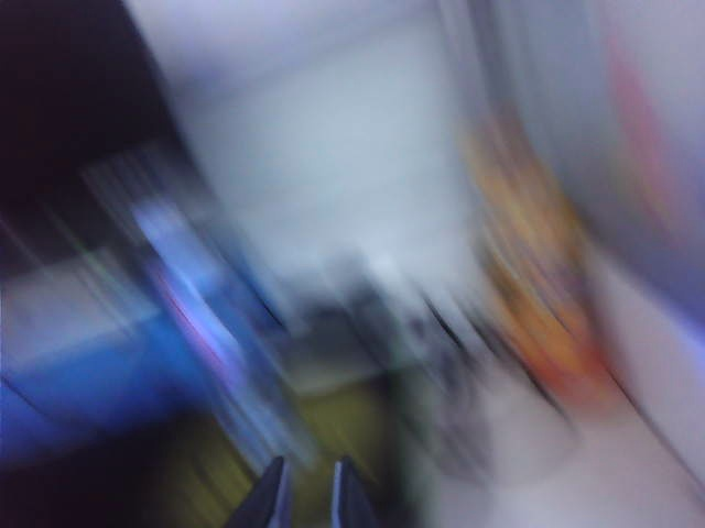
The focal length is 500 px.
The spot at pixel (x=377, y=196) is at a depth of seven hundred thirty-seven millimetres.
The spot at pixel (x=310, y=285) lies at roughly seven hundred seventy-six millimetres from the camera.
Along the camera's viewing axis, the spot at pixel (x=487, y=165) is four hundred seventy-two millimetres out.
